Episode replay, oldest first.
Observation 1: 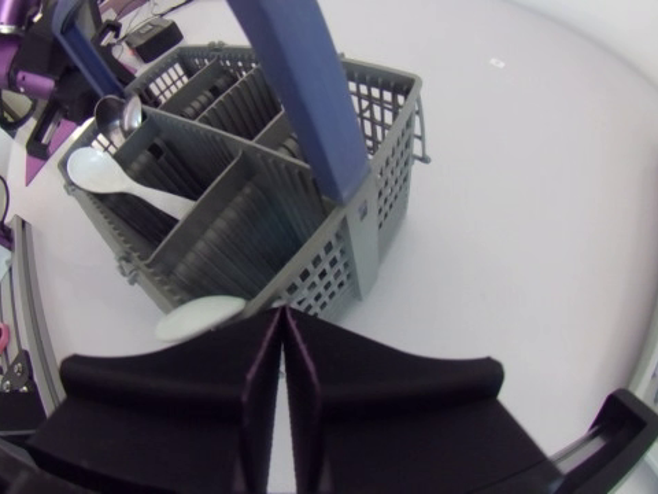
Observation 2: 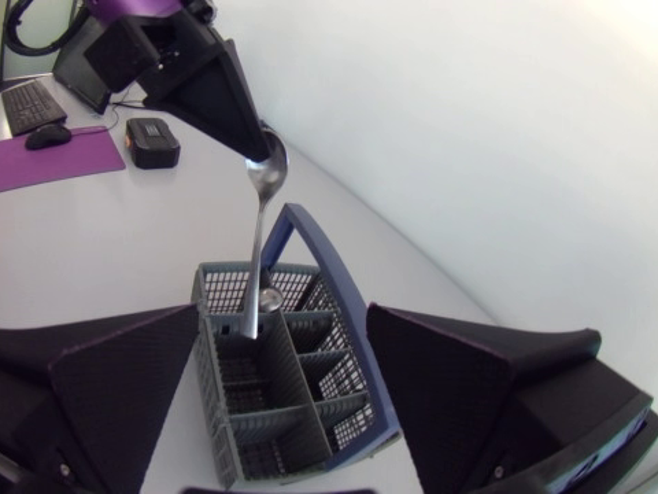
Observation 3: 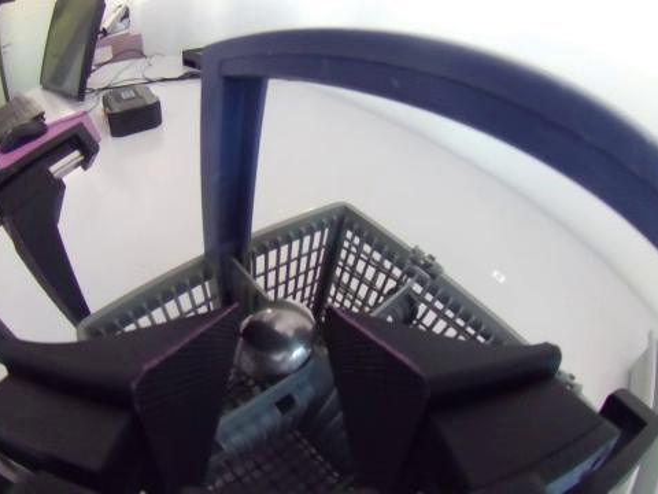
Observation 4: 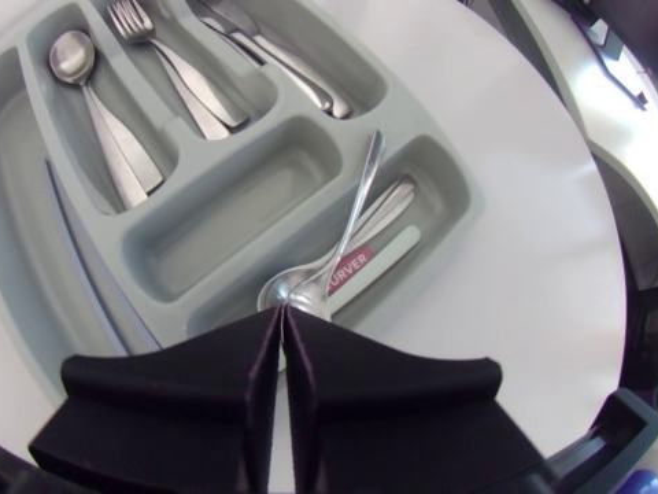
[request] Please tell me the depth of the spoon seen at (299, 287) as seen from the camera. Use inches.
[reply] About 6.7 inches
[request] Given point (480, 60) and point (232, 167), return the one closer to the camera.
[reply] Point (232, 167)
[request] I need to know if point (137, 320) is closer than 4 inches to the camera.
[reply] Nope
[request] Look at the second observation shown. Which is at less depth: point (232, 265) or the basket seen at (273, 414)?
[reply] The basket seen at (273, 414)
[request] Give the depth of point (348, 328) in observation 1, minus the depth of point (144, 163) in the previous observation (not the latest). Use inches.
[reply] -6.9 inches
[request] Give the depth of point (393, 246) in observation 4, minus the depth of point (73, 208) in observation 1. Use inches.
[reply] -5.2 inches
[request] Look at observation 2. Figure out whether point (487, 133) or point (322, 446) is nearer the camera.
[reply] Point (322, 446)
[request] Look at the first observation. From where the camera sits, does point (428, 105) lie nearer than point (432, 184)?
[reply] Nope
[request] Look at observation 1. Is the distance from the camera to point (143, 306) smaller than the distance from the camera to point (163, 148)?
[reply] Nope
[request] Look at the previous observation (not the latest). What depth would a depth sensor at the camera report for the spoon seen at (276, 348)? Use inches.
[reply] About 5.2 inches
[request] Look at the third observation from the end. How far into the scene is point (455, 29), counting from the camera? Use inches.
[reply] About 22.4 inches
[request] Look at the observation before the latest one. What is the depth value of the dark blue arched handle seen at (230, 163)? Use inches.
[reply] About 4.1 inches
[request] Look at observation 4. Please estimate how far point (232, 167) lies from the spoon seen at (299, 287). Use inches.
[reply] About 2.9 inches
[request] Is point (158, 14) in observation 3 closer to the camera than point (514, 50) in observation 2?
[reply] Nope
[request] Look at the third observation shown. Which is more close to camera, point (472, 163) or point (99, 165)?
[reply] Point (99, 165)
